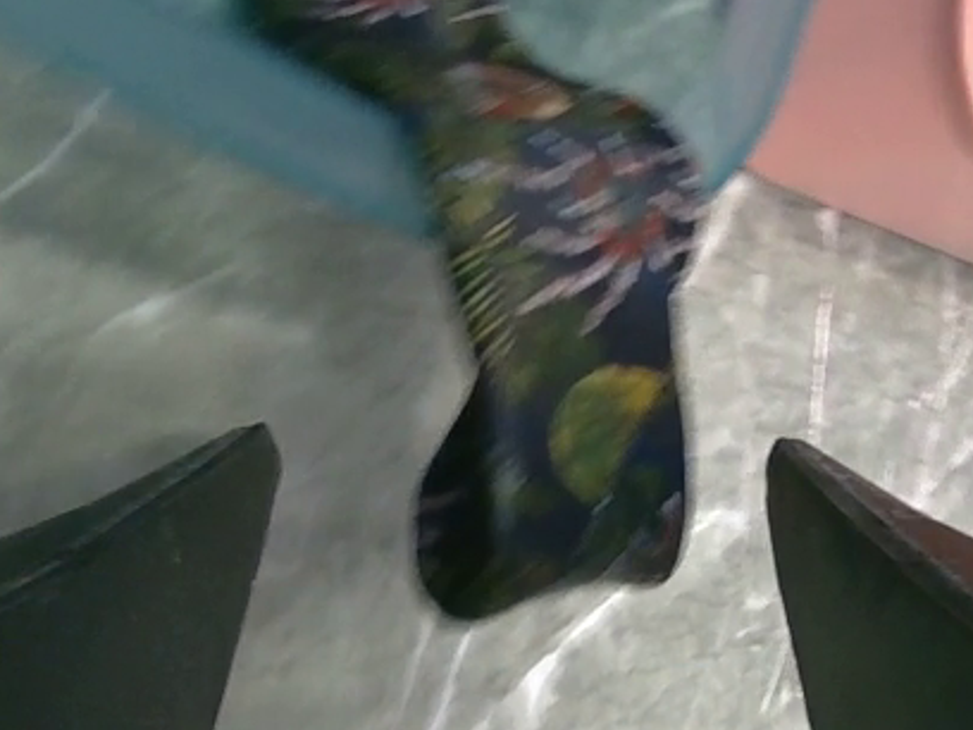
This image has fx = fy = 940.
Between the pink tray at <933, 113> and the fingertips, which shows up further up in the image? In the image, the pink tray at <933, 113> appears further up.
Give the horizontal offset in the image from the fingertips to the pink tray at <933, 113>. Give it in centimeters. About 9.8 cm to the right, I think.
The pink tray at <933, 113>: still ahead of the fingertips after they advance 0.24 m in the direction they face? no
